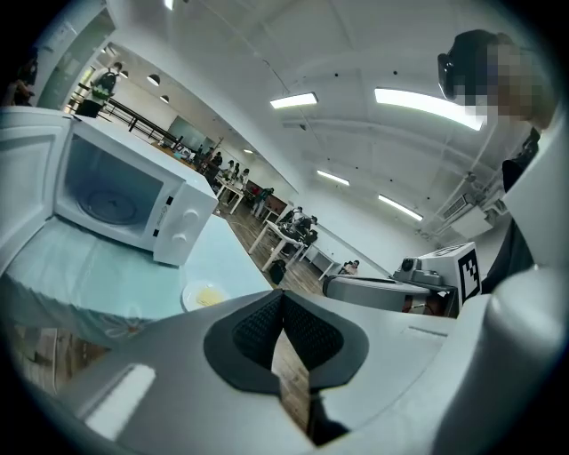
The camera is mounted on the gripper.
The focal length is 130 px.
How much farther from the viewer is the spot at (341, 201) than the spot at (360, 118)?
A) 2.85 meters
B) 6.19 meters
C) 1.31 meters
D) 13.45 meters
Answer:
A)
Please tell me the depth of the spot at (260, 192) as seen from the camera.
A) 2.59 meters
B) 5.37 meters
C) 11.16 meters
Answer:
B)
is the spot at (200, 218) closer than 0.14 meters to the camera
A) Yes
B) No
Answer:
B)
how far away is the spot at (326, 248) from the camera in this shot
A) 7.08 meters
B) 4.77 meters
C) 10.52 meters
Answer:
B)
